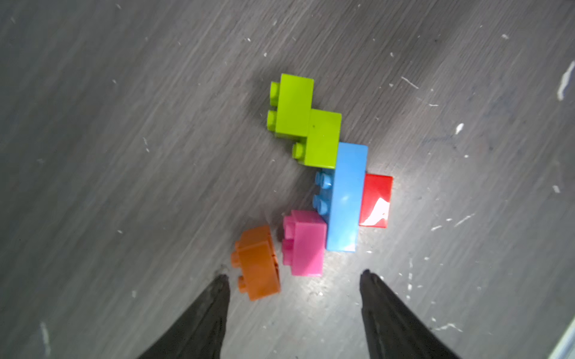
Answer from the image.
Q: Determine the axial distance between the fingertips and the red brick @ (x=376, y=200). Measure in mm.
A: Approximately 44 millimetres
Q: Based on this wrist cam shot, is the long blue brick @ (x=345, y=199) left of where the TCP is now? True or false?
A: False
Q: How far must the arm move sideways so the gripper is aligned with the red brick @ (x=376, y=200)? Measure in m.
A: Right 0.054 metres
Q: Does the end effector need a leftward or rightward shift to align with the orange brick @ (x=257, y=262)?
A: Left
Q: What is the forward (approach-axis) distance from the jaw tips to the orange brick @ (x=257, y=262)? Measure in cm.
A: Approximately 2.0 centimetres
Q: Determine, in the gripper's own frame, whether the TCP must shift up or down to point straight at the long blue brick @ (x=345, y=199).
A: Up
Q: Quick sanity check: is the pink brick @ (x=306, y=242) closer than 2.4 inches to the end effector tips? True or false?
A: True
